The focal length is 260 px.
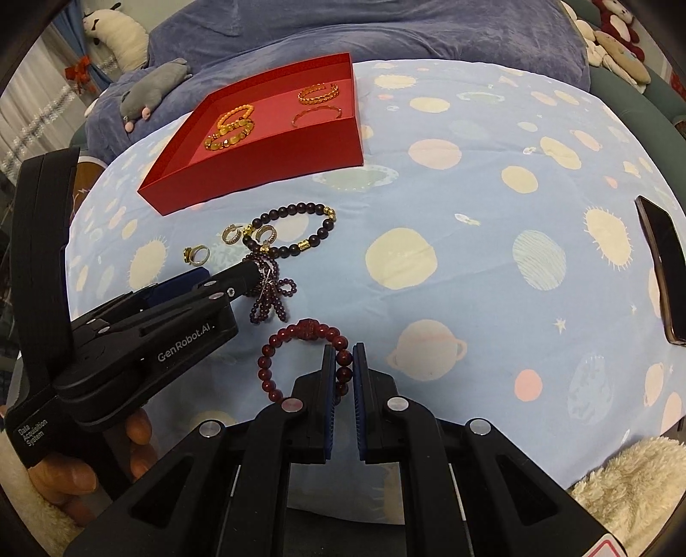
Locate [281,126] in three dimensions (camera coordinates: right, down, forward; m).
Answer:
(-0.078, -0.200, 0.277)

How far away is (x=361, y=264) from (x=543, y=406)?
0.481ft

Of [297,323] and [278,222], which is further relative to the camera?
[278,222]

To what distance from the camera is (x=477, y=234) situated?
0.538 ft

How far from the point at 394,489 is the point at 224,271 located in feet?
0.512

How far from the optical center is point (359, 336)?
15.2 centimetres

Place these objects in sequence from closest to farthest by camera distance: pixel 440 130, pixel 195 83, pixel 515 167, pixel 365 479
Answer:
pixel 365 479
pixel 515 167
pixel 440 130
pixel 195 83

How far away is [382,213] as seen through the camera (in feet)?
0.612

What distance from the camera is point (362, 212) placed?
19.1 cm

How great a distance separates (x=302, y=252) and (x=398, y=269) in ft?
0.223

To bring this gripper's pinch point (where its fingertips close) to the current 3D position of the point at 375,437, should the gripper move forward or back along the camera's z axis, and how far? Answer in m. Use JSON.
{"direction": "back", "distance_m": 0.062}

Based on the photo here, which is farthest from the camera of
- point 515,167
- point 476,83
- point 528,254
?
point 476,83

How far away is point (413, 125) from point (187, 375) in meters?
0.302

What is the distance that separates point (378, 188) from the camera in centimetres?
19.8

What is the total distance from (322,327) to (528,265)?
14.1 cm

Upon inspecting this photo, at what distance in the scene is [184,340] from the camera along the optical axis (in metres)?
0.089

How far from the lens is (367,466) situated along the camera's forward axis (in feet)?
0.393

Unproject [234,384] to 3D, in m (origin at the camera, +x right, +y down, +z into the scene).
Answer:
(-0.071, 0.062, 0.153)

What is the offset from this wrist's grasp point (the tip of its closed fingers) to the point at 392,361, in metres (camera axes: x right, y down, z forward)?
(0.025, 0.004, 0.013)

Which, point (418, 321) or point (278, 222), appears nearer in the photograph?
point (418, 321)

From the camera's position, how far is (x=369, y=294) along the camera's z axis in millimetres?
162

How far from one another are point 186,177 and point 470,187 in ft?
0.829

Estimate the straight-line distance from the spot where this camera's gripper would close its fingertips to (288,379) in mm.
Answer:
43

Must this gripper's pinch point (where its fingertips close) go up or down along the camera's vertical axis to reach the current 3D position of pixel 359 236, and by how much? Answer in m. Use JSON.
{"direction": "up", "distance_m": 0.073}

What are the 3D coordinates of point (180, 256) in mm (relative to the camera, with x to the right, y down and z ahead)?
(-154, -30, 215)

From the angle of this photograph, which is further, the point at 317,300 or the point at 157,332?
the point at 317,300

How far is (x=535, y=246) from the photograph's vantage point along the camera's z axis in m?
0.151
